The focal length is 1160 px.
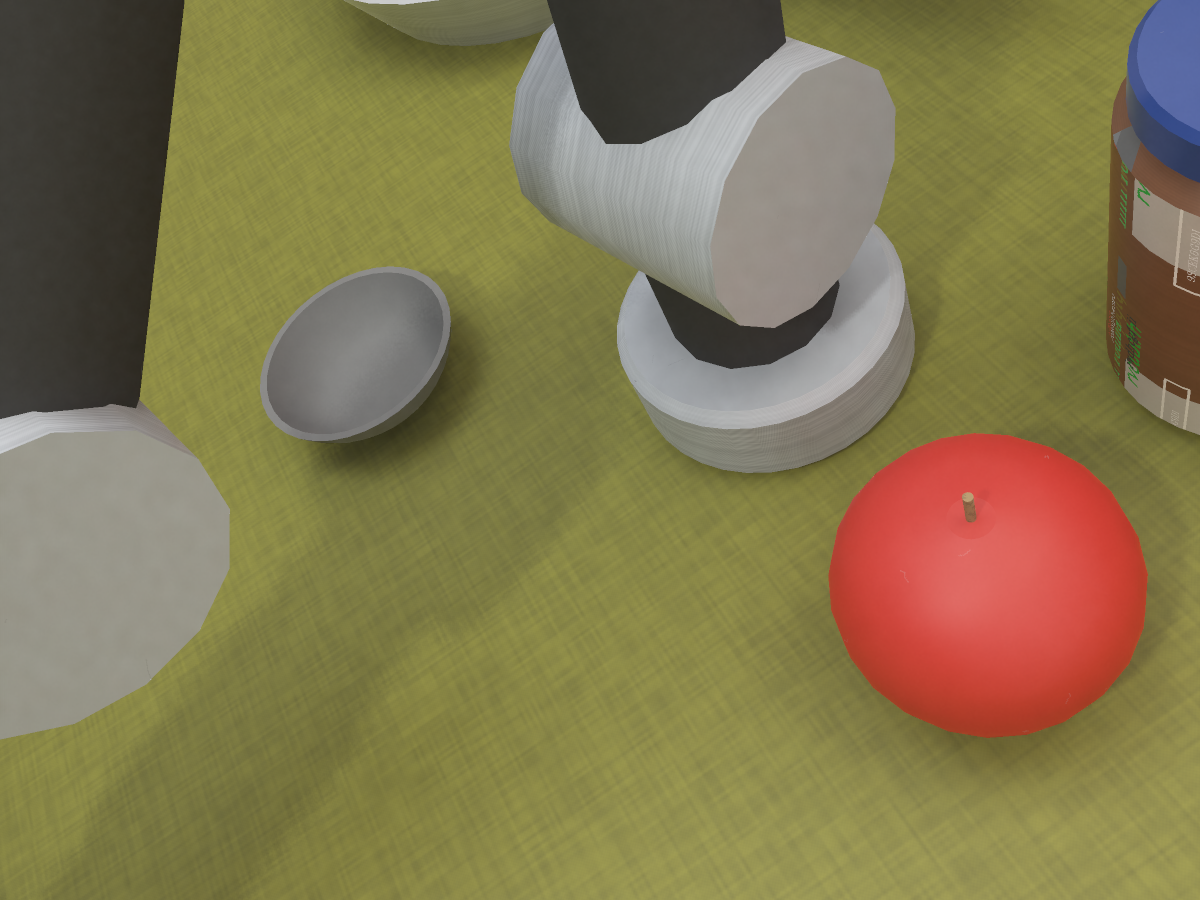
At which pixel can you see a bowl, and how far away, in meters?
(357, 356), 0.470 meters

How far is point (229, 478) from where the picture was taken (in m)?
0.46

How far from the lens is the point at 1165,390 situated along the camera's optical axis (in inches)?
12.85

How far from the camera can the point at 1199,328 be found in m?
0.30

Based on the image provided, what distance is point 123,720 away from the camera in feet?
1.37

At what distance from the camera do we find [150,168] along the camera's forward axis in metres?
0.22

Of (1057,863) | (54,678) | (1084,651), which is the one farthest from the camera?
(1057,863)

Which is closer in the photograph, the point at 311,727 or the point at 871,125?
the point at 871,125

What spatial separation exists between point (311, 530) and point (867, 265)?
0.22 meters

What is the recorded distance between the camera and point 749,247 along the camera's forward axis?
294 mm

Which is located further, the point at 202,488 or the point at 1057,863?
the point at 1057,863

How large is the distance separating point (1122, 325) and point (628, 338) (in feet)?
0.49

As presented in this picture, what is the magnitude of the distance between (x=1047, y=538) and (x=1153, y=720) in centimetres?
7.5

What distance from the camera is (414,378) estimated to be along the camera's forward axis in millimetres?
453

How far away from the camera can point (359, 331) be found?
47.3cm

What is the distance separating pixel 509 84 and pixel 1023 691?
0.38 metres

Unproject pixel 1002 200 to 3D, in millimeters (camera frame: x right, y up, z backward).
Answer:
(142, 88, -407)

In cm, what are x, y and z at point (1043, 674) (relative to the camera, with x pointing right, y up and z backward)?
(10.2, -5.2, -26.5)
